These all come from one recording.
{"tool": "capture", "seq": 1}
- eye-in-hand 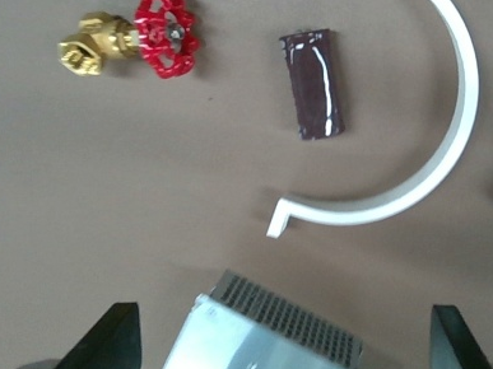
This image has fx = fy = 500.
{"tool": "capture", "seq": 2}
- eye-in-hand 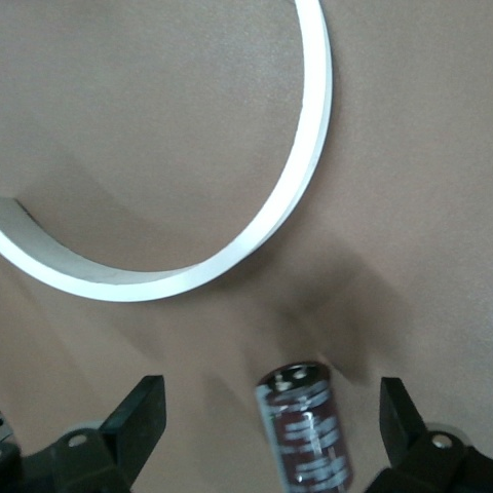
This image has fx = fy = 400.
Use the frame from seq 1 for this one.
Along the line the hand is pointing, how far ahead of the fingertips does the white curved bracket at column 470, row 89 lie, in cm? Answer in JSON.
{"result_cm": 11.8}
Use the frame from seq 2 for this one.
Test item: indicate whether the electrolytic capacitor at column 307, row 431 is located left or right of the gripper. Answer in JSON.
{"result": "right"}
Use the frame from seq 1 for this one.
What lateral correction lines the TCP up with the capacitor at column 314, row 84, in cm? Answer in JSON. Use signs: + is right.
{"right_cm": 0.9}
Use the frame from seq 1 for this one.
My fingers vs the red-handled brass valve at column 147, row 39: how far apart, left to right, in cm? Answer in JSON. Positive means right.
{"right_cm": -8.1}
